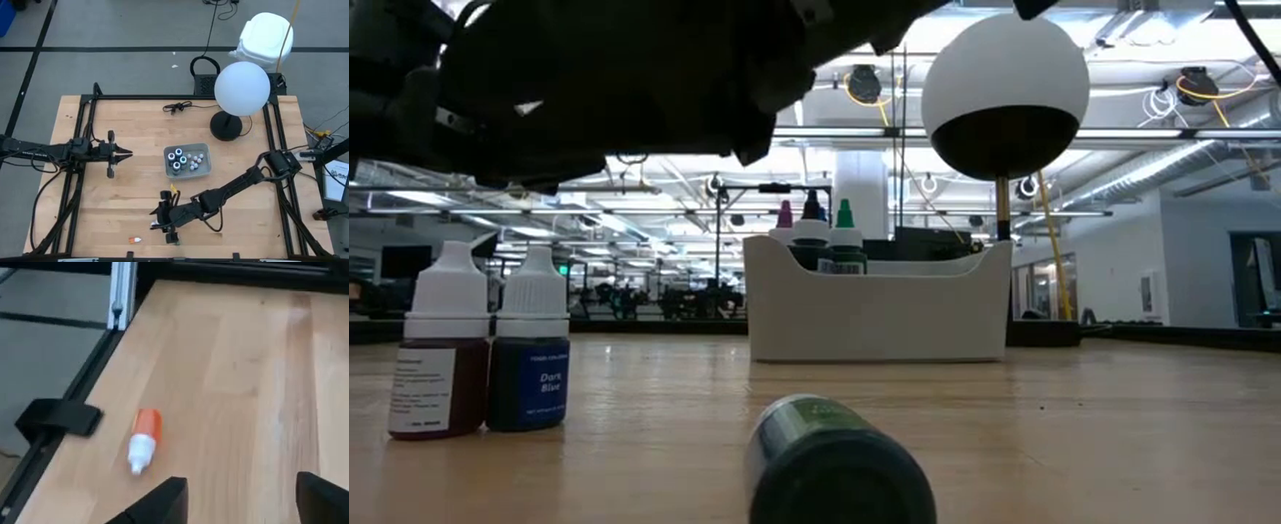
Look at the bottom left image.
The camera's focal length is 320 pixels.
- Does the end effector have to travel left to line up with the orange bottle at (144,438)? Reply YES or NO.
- YES
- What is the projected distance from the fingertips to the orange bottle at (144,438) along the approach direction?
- The orange bottle at (144,438) is 98 mm ahead.
